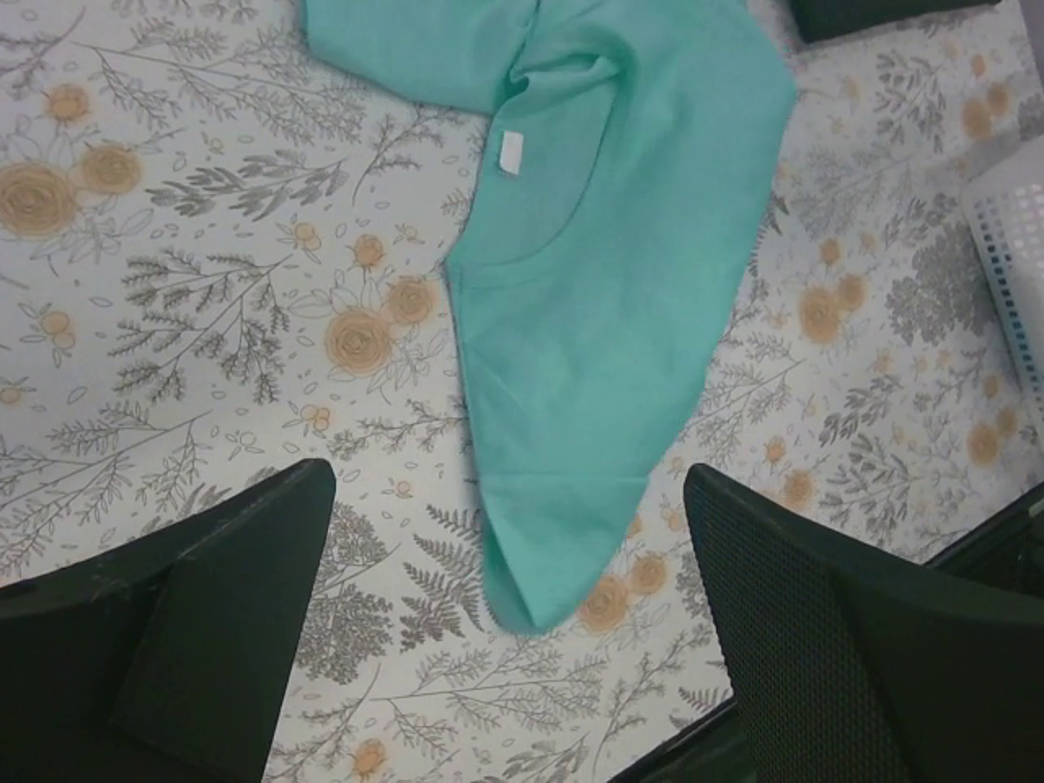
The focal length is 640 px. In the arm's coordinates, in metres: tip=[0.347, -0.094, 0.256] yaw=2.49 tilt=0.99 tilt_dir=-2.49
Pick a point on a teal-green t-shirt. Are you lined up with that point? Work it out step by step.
Teal-green t-shirt: pixel (596, 261)
Spot straight below the gripper: (353, 449)
Gap right in the picture ≈ 0.158 m
Gap up in the picture ≈ 0.126 m
Picture right, in the arm's axes = (cos(yaw), sin(yaw)) = (cos(2.49), sin(2.49)) = (-0.795, 0.606)
Picture up, in the arm's axes = (-sin(yaw), cos(yaw)) = (-0.606, -0.795)
Move = gap right × picture right + gap up × picture up = 0.158 × (-0.795, 0.606) + 0.126 × (-0.606, -0.795) = (-0.202, -0.004) m
Goal = tip + move = (0.347, -0.094) + (-0.202, -0.004) = (0.145, -0.098) m
Distance to move = √((-0.202)² + (-0.004)²) = 0.202 m
Lined up (within 0.02 m)? 0.202 ≥ 0.02, so no
